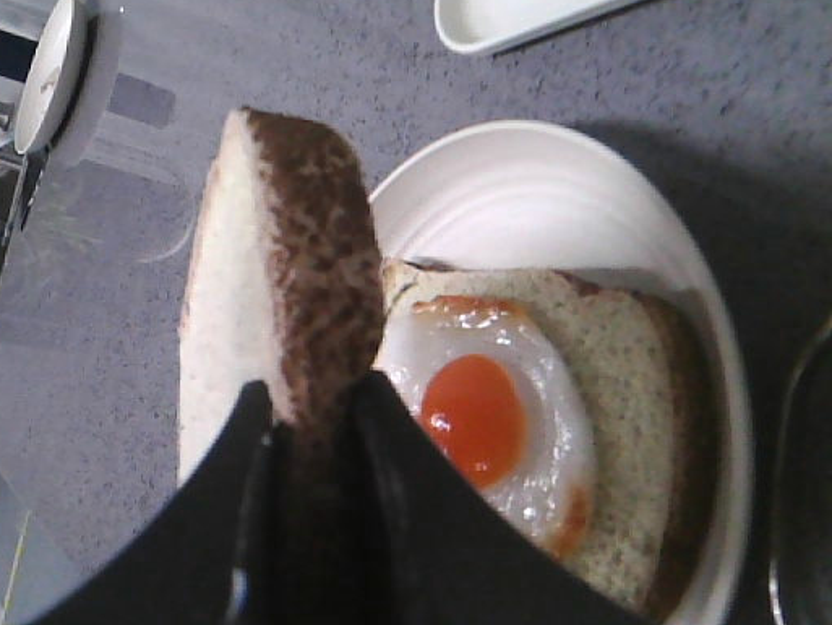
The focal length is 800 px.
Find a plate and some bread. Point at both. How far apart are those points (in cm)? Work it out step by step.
Plate: at (65, 30), depth ≈ 104.6 cm
Bread: at (631, 354), depth ≈ 19.5 cm
Difference in the image plane ≈ 48.3 cm
Depth difference = 104.6 − 19.5 = 85.1 cm
Distance = √(difference in the image plane² + depth difference²) = √(48.3² + 85.1²) = 97.9 cm
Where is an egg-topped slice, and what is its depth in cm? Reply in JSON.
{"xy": [469, 362], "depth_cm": 22.6}
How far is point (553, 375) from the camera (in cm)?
20.6
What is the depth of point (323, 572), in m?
0.093
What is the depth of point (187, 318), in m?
0.149
